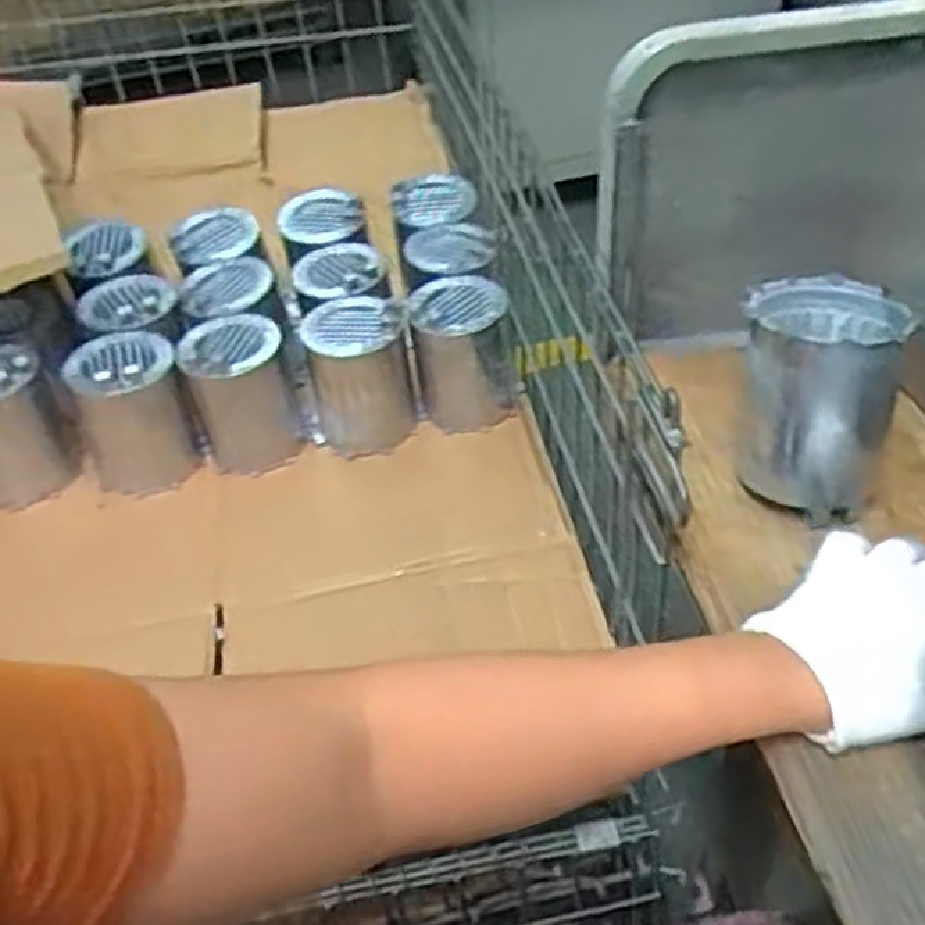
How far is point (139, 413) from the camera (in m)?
0.806
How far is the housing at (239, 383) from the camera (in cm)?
87.8
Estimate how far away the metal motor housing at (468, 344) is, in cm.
89.3
